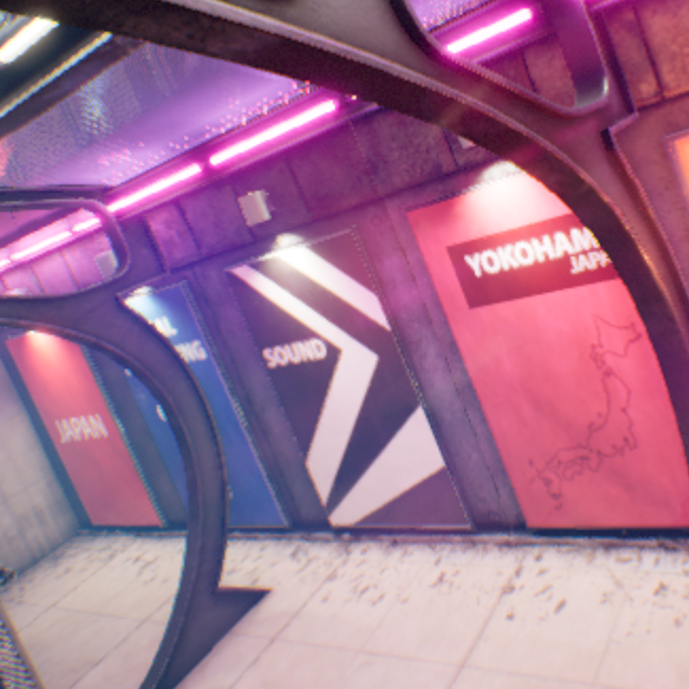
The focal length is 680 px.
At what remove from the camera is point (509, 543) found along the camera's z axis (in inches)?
364

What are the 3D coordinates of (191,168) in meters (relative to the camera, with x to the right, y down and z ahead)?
(-1.83, -2.21, 8.51)

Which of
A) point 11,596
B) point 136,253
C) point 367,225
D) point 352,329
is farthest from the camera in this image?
point 11,596

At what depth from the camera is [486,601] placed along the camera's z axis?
27.9 ft

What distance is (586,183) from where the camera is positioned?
14.2 ft

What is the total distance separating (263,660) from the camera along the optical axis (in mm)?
9573

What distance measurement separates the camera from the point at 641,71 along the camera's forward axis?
5.69 metres

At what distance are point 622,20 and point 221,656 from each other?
9.20 m

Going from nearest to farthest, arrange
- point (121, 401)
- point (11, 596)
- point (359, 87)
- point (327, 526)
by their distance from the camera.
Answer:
point (359, 87), point (327, 526), point (121, 401), point (11, 596)

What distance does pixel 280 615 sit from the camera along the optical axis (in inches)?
406

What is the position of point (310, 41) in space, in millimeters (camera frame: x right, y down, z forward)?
(-134, -1197, 2567)

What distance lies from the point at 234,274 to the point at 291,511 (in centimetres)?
426

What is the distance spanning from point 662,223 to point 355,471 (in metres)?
5.98

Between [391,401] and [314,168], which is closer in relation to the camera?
[314,168]

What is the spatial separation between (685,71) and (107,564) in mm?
13529

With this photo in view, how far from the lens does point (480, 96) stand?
3590 millimetres

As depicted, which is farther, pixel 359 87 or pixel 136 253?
pixel 136 253

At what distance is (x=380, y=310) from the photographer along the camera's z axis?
8887mm

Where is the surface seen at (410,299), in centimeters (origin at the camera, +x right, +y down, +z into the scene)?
(87, -60, 869)

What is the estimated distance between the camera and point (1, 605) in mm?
8800

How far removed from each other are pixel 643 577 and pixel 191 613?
232 inches

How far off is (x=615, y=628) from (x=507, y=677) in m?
1.19

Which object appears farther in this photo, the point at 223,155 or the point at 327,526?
the point at 327,526
